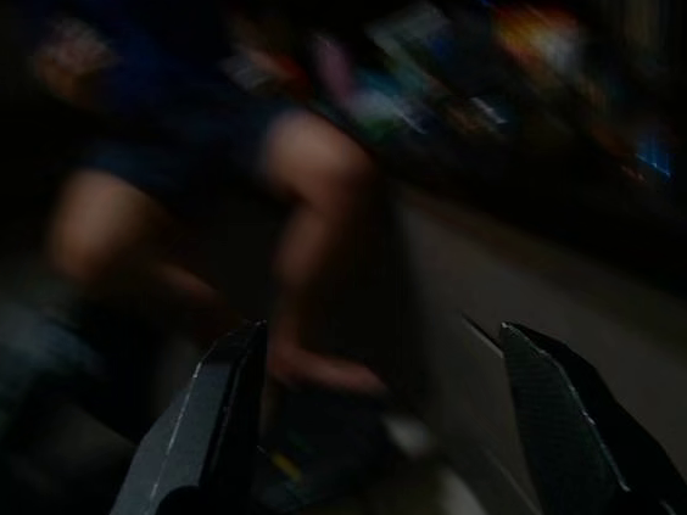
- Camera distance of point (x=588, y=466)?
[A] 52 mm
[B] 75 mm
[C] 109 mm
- [B]
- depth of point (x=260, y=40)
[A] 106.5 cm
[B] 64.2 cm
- [A]
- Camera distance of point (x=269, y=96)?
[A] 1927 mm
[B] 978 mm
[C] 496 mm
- [B]
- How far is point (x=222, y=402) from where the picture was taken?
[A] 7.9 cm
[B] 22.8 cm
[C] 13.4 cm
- [A]
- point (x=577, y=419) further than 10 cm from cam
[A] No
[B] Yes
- [A]
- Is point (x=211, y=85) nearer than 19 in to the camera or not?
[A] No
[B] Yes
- [A]
